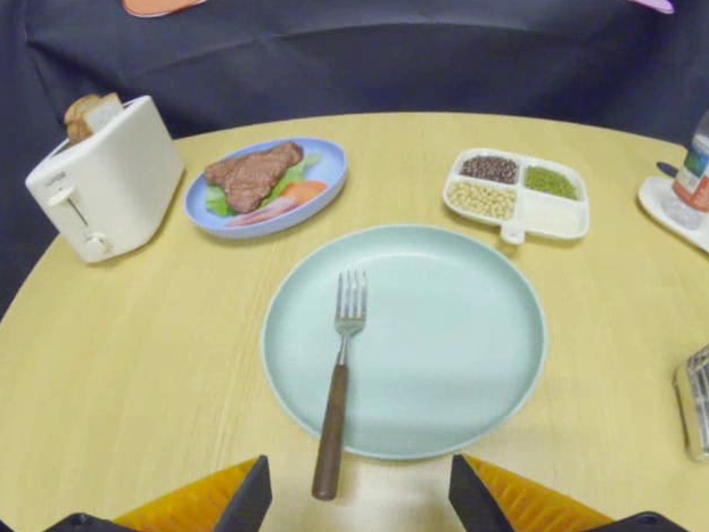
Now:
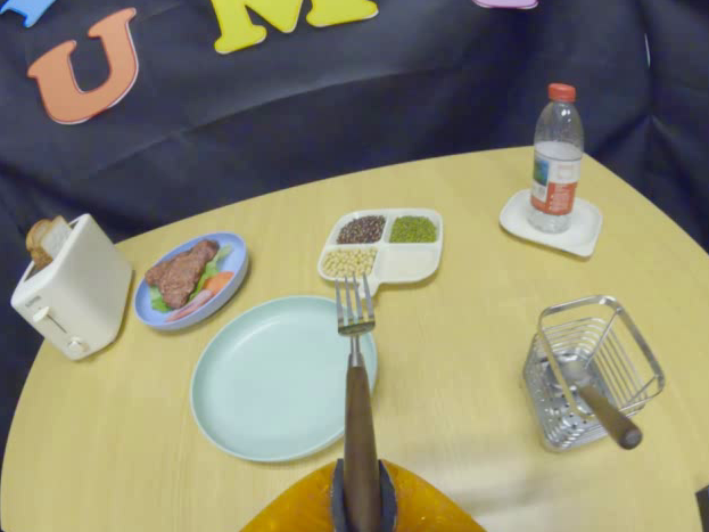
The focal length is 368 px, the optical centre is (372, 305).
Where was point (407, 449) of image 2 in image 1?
[556, 432]
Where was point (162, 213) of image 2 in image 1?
[226, 117]
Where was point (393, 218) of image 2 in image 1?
[525, 165]
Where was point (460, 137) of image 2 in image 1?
[572, 109]
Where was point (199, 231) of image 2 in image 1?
[279, 135]
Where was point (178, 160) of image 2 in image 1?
[261, 64]
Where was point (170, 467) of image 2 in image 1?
[202, 431]
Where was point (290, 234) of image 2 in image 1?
[395, 157]
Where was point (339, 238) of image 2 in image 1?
[464, 171]
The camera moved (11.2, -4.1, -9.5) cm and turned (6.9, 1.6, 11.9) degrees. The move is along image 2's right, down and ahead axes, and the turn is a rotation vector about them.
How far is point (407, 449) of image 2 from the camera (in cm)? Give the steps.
In image 1: (556, 432)
Lens distortion: too large to triangulate
Depth by eye ≈ 29.4 cm
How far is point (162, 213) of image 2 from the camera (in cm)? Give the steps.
In image 1: (226, 117)
Lens distortion: too large to triangulate
Depth by eye ≈ 80.2 cm
